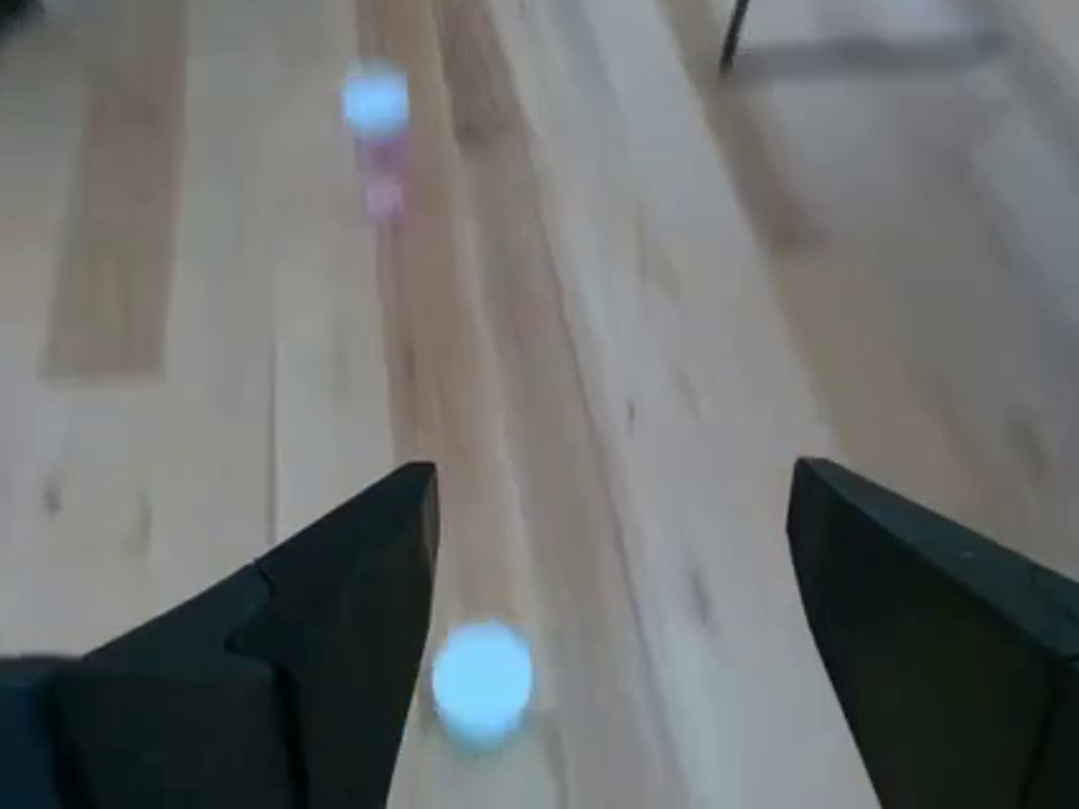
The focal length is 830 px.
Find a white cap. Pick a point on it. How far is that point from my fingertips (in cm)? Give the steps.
Where the fingertips would meet: at (615, 498), depth ≈ 10.9 cm
White cap: at (482, 667), depth ≈ 21.5 cm
Forward = object depth - fingertip depth = 21.5 - 10.9 = 10.6 cm
Right of the fingertips ≈ -2.4 cm
Down from the fingertips ≈ 6.3 cm
Total distance = √(forward² + right² + down²) = √(10.6² + (-2.4)² + 6.3²) = 12.6 cm
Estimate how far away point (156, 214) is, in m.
0.370
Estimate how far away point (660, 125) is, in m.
0.430
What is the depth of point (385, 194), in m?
0.366
